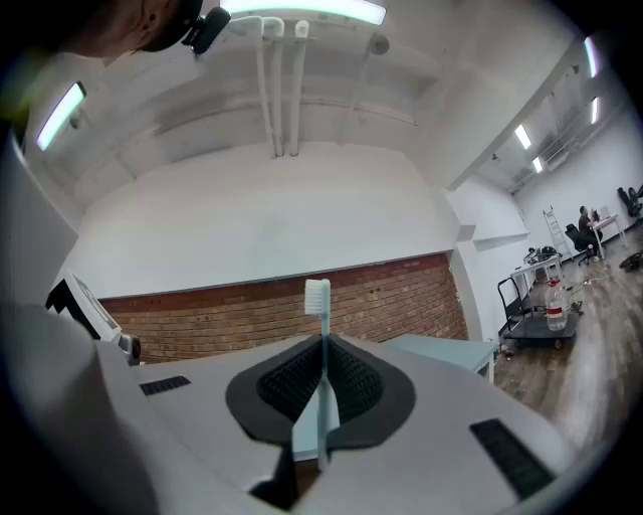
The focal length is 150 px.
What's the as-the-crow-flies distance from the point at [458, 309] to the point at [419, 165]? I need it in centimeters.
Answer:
Best guess: 204.6 centimeters.
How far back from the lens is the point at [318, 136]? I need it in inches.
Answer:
I'd estimate 65.3 inches.
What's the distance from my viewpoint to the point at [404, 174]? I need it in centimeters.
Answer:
177.7 centimeters, roughly.
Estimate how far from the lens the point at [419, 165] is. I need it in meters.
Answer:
1.841 meters.
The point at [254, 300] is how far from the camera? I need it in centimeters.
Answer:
112.7 centimeters from the camera.
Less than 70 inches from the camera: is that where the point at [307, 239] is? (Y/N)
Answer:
Y
